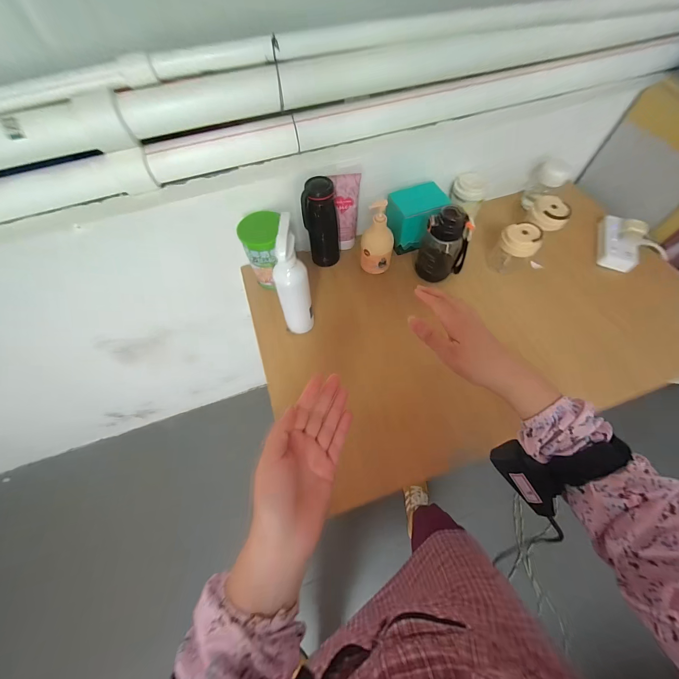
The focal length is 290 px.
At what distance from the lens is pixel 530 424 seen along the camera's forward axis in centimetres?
28.8

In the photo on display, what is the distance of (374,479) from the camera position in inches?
20.61

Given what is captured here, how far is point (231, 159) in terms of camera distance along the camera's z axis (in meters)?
0.601

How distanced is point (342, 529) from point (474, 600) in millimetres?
767

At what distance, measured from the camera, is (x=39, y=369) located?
4.507ft

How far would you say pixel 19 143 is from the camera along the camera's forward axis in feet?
1.476

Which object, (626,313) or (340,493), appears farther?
(626,313)

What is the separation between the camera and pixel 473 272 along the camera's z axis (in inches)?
28.22

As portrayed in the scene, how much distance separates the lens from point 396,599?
60.5 centimetres

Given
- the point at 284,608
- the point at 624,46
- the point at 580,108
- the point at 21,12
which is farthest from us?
the point at 580,108

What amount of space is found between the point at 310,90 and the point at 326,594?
146.4cm

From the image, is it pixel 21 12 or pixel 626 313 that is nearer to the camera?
pixel 21 12

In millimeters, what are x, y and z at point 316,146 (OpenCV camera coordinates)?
(-49, -418, 633)

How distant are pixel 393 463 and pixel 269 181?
61.5cm

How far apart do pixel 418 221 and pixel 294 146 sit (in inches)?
12.43

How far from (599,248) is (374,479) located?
30.41 inches

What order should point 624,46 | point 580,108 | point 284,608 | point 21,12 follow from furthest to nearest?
point 580,108 > point 624,46 > point 21,12 > point 284,608

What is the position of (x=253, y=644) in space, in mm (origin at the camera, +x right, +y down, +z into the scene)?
(-59, 212, 204)

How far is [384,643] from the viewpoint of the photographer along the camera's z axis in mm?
347

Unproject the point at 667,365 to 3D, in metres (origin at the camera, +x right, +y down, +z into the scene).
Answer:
(0.668, 0.054, 0.597)

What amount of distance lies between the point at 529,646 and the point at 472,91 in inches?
40.28

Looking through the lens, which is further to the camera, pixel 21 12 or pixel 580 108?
pixel 580 108

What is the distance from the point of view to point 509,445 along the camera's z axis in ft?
1.015
